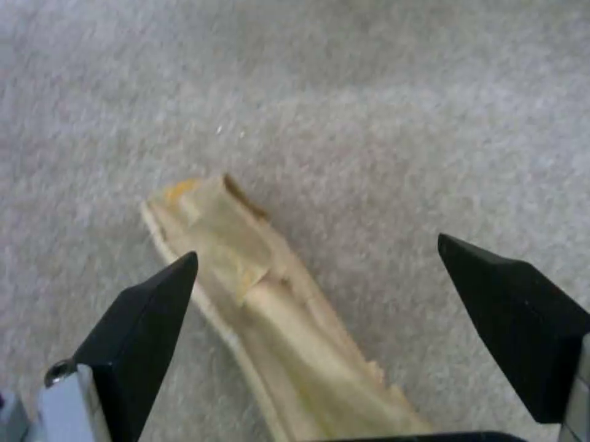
| camera-to-point (453, 90) distance | 26.7 cm |
| far object point (388, 364) vs point (101, 337) | Point (388, 364) |
| distance from camera to point (349, 154) | 23.0 cm |
| camera depth of point (196, 165) | 21.5 cm |
| straight-line distance point (196, 165) to point (453, 90) | 22.5 cm |
| camera proximity point (37, 365) vs point (405, 232) | Point (37, 365) |
| point (37, 365) to point (101, 337) straight line | 12.4 cm |
